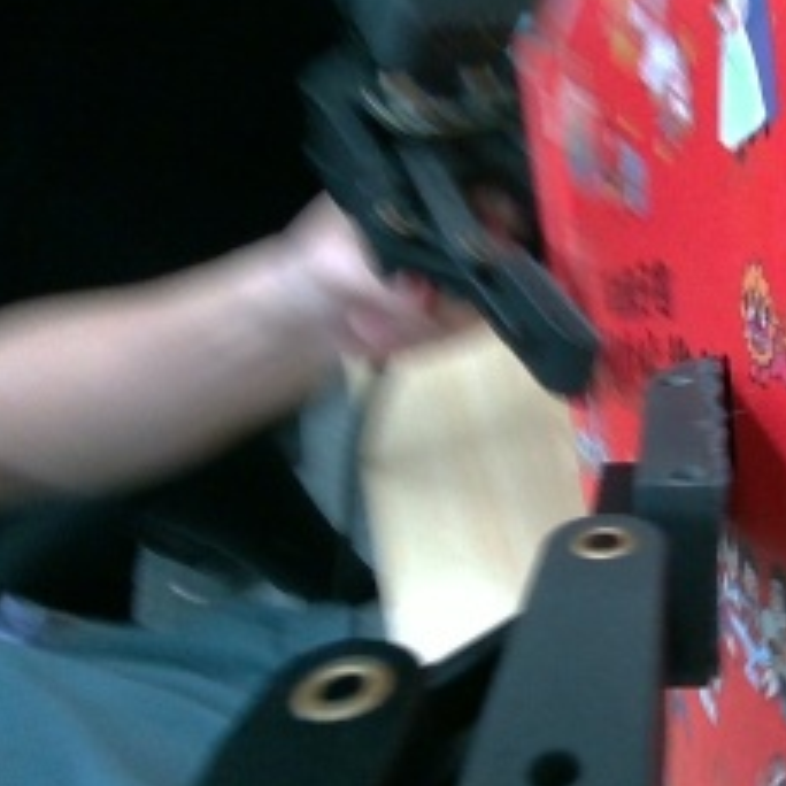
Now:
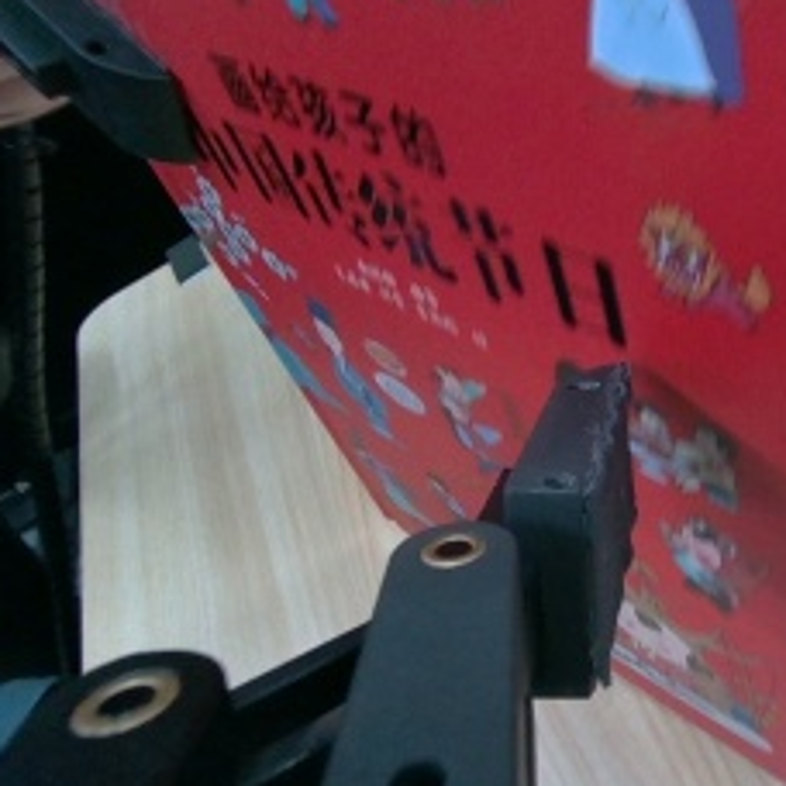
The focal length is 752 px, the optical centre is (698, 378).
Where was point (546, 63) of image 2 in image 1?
moved
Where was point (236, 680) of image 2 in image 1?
hidden
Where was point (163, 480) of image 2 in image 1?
[450, 479]
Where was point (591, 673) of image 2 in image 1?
on the gripper
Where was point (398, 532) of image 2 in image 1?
hidden
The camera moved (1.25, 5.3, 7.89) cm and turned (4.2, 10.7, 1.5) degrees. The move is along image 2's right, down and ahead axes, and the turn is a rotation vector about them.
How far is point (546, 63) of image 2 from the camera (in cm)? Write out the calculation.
Match in image 1: it moved, so can't triangulate
Estimated depth ≈ 7.8 cm
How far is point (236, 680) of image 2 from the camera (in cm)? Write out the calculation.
Match in image 1: hidden, so can't triangulate
Estimated depth ≈ 26.6 cm
